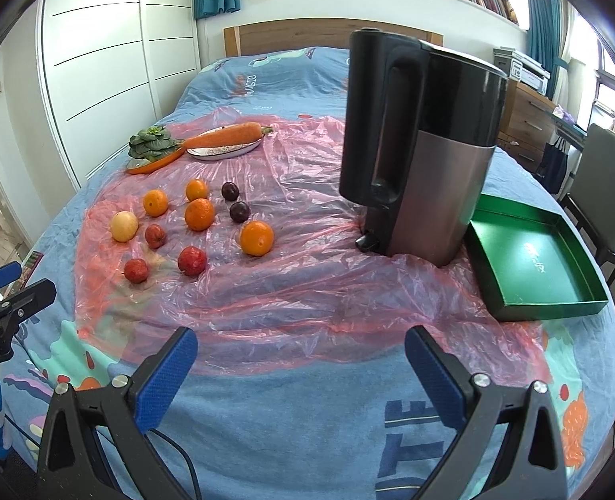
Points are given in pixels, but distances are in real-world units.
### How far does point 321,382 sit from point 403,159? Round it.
20 centimeters

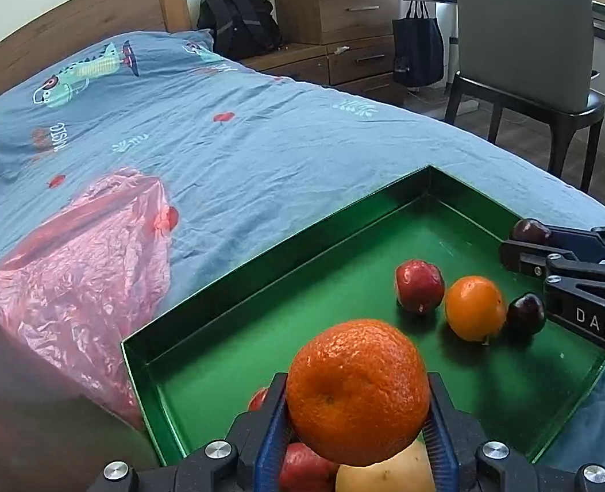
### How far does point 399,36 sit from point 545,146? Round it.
85 centimeters

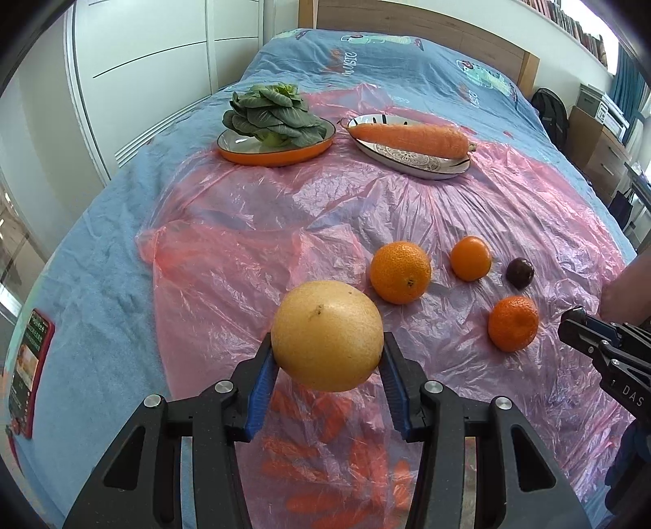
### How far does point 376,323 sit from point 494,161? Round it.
43 centimeters

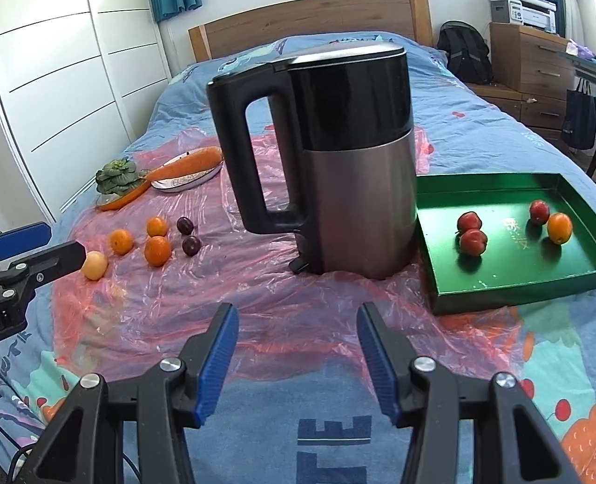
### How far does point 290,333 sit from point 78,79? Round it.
152 centimeters

